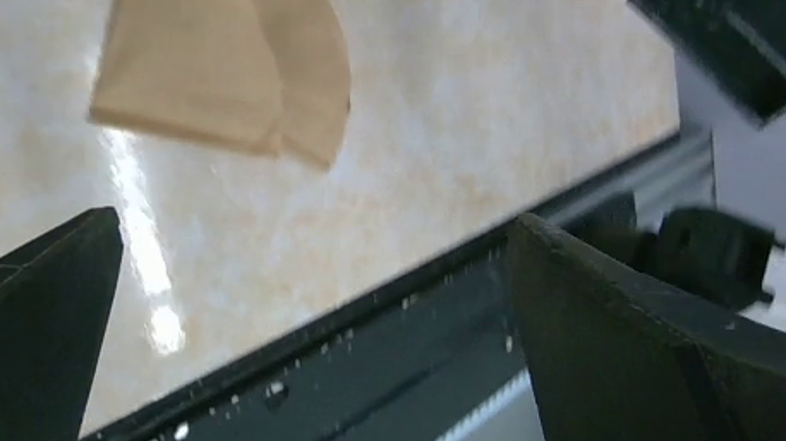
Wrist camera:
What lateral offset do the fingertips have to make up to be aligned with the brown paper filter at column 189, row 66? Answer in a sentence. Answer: The off-center distance of the brown paper filter at column 189, row 66 from the gripper centerline is 6.6 centimetres to the left.
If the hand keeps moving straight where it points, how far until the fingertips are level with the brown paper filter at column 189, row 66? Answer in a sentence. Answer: The forward offset of the brown paper filter at column 189, row 66 from the gripper's fingertips along the gripper's pointing direction is 18.8 centimetres.
